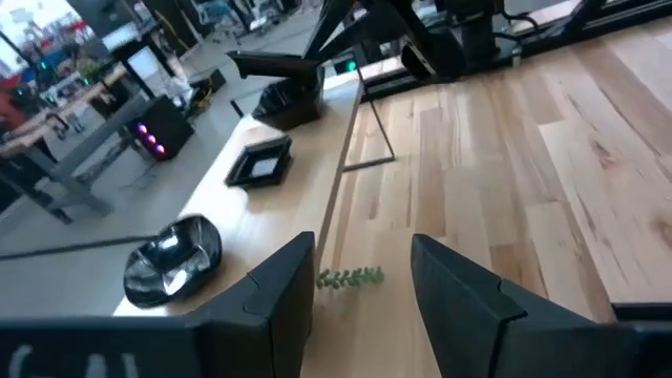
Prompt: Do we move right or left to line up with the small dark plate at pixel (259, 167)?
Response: Left.

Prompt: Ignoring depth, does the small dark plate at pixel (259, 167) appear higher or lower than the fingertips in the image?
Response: Higher.

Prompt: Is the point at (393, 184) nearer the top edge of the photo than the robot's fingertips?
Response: Yes.

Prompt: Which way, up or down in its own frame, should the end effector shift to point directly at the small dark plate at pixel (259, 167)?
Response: Down.

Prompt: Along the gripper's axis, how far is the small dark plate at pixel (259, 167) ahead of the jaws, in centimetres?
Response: 25.6 cm.

